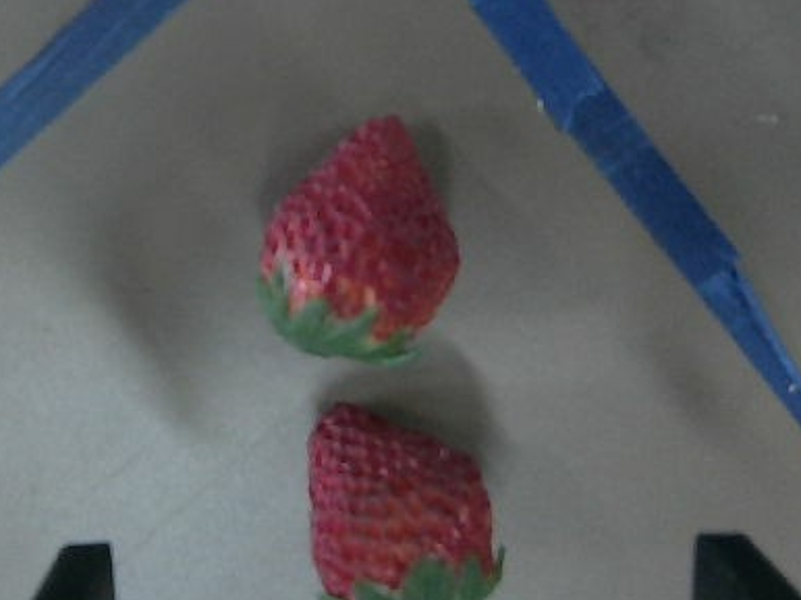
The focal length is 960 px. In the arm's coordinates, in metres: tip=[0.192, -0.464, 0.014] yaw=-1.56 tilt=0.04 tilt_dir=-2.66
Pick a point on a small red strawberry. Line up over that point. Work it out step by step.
Small red strawberry: at (407, 563)
Spot straight below the gripper: (397, 562)
Offset right in the image ≈ 0.001 m
Offset up in the image ≈ 0.005 m
Image right, in the arm's axes = (cos(yaw), sin(yaw)) = (cos(-1.56), sin(-1.56)) = (0.011, -1.000)
Image up, in the arm's axes = (-sin(yaw), cos(yaw)) = (1.000, 0.011)
Move = offset right · image right + offset up · image up = 0.001 · (0.011, -1.000) + 0.005 · (1.000, 0.011) = (0.005, -0.001) m
New position = tip + move = (0.192, -0.464) + (0.005, -0.001) = (0.197, -0.465) m
Length of the move = √(0.005² + (-0.001)²) = 0.005 m
Lined up to begin with (within 0.02 m)? 0.005 < 0.02, so yes
